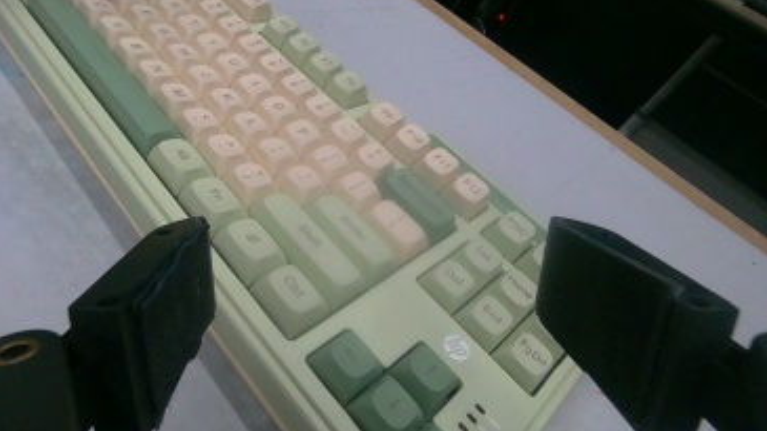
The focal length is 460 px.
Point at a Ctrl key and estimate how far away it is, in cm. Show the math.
Pixel: (293, 301)
Edge pixels: (271, 273), (311, 327)
Size in the image = sqrt((311 - 271)^2 + (327 - 273)^2) = 67 px
Physical size: about 2.2 cm
Distance from the camera = focal length * physical size / size in the image = 460 * 2.2 / 67 = 15.1 cm
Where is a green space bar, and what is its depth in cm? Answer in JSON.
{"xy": [137, 114], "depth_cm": 18.3}
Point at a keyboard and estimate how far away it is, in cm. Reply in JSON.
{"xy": [410, 373], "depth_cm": 14.4}
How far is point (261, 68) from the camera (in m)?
0.230
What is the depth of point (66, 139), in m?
0.200
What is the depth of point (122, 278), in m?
0.073
